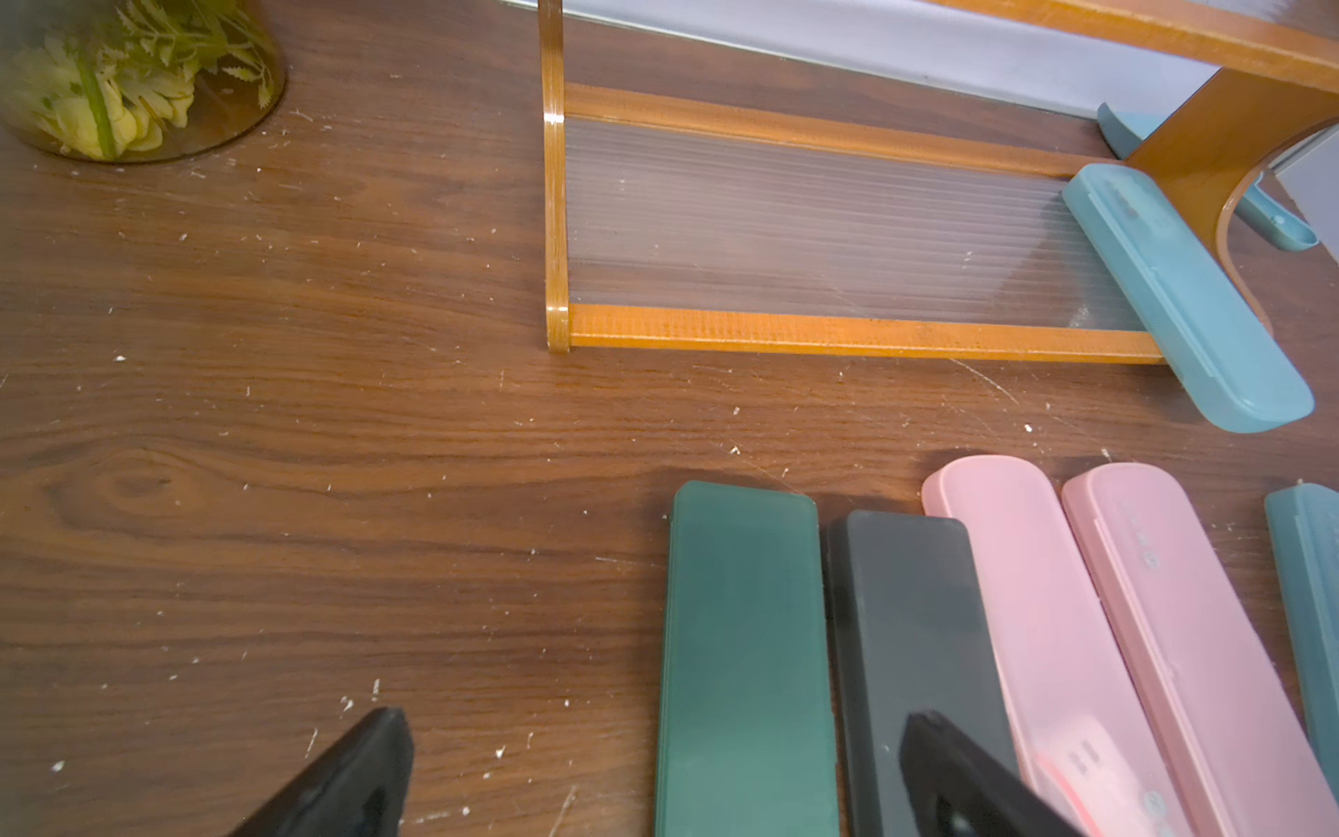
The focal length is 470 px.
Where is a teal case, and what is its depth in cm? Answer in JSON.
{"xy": [746, 771], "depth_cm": 18.0}
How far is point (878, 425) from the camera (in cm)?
28.5
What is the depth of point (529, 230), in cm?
29.3
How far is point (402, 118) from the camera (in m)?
0.31
